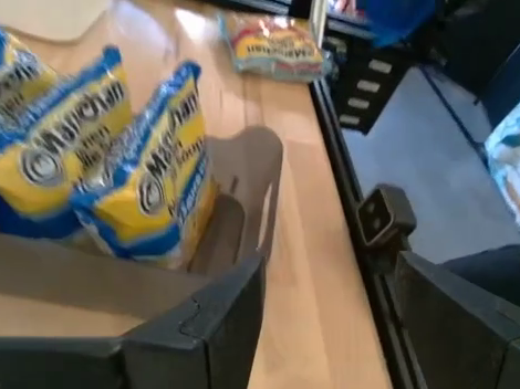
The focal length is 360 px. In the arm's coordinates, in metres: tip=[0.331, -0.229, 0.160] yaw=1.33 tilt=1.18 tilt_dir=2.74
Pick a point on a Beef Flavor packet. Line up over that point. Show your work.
Beef Flavor packet: at (7, 79)
Going straight down, the gripper lands: below the image
Gap right in the image ≈ -0.161 m
Gap up in the image ≈ 0.122 m
Image right, in the arm's axes = (cos(yaw), sin(yaw)) = (cos(1.33), sin(1.33)) = (0.238, 0.971)
Image up, in the arm's axes = (-sin(yaw), cos(yaw)) = (-0.971, 0.238)
Move = gap right × image right + gap up × image up = -0.161 × (0.238, 0.971) + 0.122 × (-0.971, 0.238) = (-0.157, -0.127) m
Target = tip + move = (0.331, -0.229) + (-0.157, -0.127) = (0.174, -0.356) m
Distance to move = √((-0.157)² + (-0.127)²) = 0.202 m
Lined up before the move (within 0.02 m)? 0.202 ≥ 0.02, so no
